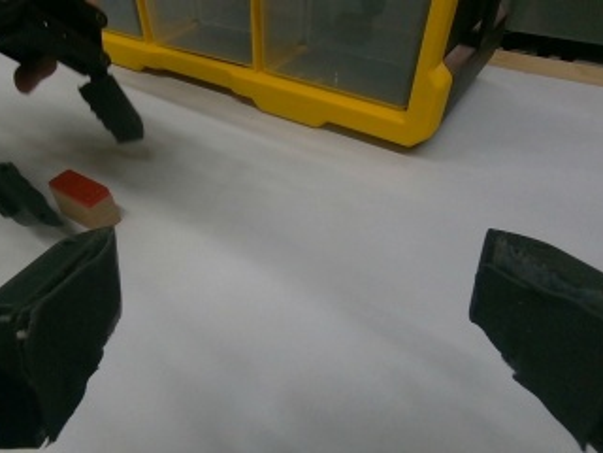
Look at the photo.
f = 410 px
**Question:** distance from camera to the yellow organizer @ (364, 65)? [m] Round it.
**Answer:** 0.26 metres

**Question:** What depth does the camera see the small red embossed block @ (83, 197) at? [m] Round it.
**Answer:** 0.22 metres

